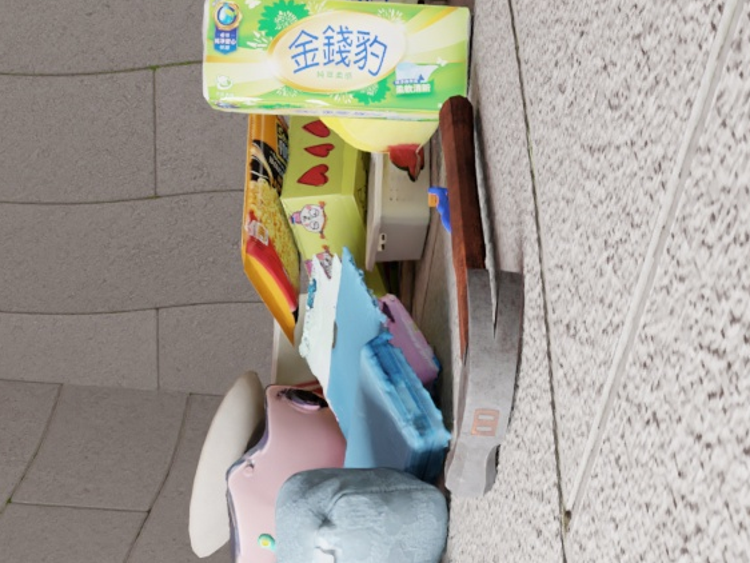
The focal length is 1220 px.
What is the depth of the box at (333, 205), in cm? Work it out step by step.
Edges: (293, 117), (385, 292)
Real size ≈ 19.8 cm
Size in the image = √((385 - 293)² + (292 - 117)²) = 198 px
Depth = focal length · real size / size in the image = 1220 · 19.8 / 198 = 122.0 cm
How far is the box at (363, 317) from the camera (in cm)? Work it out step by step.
Edges: (343, 252), (422, 386)
Real size ≈ 13.0 cm
Size in the image = √((422 - 343)² + (386 - 252)²) = 156 px
Depth = focal length · real size / size in the image = 1220 · 13.0 / 156 = 101.7 cm
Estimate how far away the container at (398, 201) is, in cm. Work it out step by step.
Edges: (380, 152), (374, 268)
Real size ≈ 10.6 cm
Size in the image = √((380 - 374)² + (268 - 152)²) = 116 px
Depth = focal length · real size / size in the image = 1220 · 10.6 / 116 = 111.5 cm
